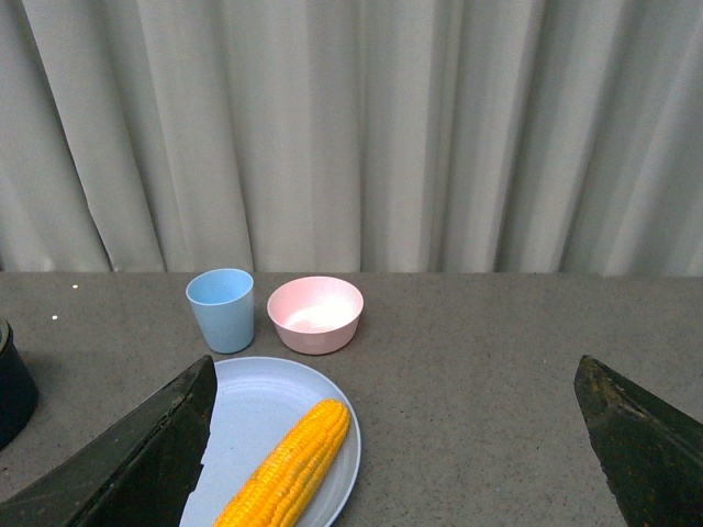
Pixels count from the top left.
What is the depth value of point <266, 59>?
about 21.6 in
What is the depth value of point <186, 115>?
about 22.3 in
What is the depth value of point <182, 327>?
about 23.0 in
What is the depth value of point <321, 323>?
about 23.2 in
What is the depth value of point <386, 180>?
about 25.5 in
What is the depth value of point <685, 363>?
about 20.3 in
